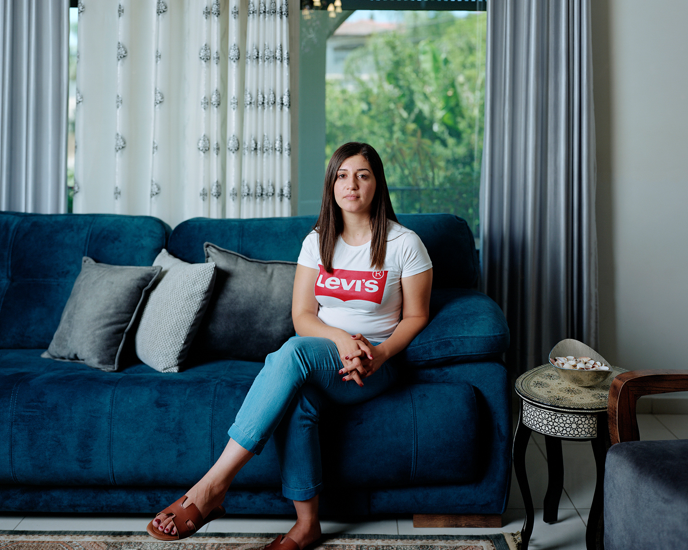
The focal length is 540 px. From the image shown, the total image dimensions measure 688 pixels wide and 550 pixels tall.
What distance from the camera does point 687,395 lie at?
8.61 ft

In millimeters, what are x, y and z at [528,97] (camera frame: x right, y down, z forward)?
(865, -832, 2525)

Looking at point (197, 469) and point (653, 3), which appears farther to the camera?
point (653, 3)

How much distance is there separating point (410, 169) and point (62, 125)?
172cm

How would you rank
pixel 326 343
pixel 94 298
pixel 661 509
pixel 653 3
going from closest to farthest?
1. pixel 661 509
2. pixel 326 343
3. pixel 94 298
4. pixel 653 3

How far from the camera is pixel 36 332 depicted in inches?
83.4

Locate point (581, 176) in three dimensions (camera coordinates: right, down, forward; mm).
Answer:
(1114, -461, 2525)

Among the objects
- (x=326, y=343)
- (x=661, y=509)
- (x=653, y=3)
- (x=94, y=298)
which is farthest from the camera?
(x=653, y=3)

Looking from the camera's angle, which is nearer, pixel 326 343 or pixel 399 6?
pixel 326 343

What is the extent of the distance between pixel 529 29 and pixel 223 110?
58.9 inches

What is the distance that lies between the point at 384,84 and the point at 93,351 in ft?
6.28

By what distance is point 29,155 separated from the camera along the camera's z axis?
2.61 m

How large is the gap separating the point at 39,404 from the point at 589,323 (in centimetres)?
224

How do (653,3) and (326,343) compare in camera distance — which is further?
(653,3)

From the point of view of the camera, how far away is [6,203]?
8.62 feet

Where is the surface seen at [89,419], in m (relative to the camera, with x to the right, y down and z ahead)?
(-0.73, 0.41, 1.57)

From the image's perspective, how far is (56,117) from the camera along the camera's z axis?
2.61 metres

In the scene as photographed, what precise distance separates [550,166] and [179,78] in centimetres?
183

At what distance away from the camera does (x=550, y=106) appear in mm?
2516

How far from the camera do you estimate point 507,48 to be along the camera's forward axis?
2492mm

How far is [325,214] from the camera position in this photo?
1.76 metres

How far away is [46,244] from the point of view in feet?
7.27

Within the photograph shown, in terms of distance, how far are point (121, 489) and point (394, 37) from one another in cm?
239
